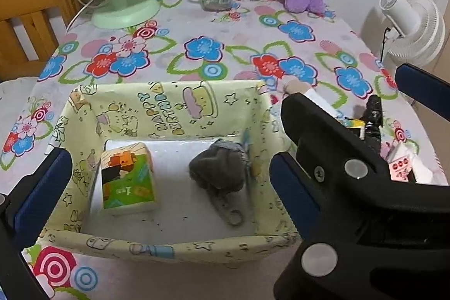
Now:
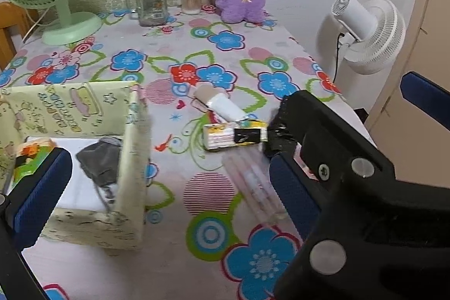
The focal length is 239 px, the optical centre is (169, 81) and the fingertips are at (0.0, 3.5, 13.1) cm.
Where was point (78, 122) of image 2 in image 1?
[183, 124]
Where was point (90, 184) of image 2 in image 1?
[205, 198]
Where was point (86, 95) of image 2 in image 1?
[203, 96]
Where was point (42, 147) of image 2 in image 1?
[139, 156]
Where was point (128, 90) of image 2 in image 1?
[254, 91]
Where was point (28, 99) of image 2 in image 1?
[122, 100]
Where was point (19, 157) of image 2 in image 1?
[108, 170]
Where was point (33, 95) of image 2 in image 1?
[129, 95]
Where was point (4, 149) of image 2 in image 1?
[87, 160]
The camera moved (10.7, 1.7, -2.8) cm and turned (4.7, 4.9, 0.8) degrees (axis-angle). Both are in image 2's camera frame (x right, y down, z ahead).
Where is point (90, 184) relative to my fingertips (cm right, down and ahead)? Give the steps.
Same point in image 1: (205, 198)
Lens distortion: too large to triangulate
Depth by eye ≈ 25.1 cm
Right of the camera ≈ -9.3 cm
Down from the camera ≈ 12.0 cm
From the fingertips = (right, down, depth) - fingertips = (-9.3, 12.0, 25.1) - (0.0, 3.5, 13.1) = (-9.3, 8.5, 12.0) cm
Would the fingertips close on that exact spot? no
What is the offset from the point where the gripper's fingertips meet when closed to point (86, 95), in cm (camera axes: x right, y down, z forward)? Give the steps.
Same point in image 1: (203, 96)
Lens distortion: small
With the camera's turn undone = (203, 96) rotated by (-4.7, -4.9, -0.8) degrees = (183, 115)
Disparity in x = 183 - 86 = 97 px
Pixels from centre = 183 - 169 = 14 px
Depth = (focal length * move right - pixels from centre * move ahead) / disparity = (239 * 10.7 - 14 * (-2.8)) / 97 = (2557.3 - (-39.2)) / 97 = 2596.5 / 97 = 26.8 cm
Right of the camera ≈ -9.7 cm
Down from the camera ≈ 1.7 cm
From the fingertips = (right, down, depth) - fingertips = (-9.7, 1.7, 26.8) - (0.0, 3.5, 13.1) = (-9.7, -1.8, 13.7) cm
Would the fingertips close on that exact spot? no
